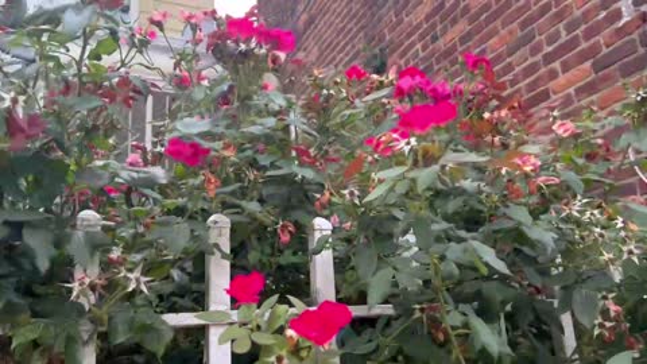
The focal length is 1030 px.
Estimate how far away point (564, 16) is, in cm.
390.2
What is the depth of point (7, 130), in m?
2.176
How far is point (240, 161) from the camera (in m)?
2.647
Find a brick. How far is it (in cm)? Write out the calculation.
Pixel: (570, 78)
Edges: (550, 89), (591, 68)
Span in pixels = sqrt((591 - 550)^2 + (89 - 68)^2) = 46 px
Physical span: about 17.0 cm
Distance from the camera = focal length * physical span / span in pixels = 1030 * 17.0 / 46 = 380.7 cm
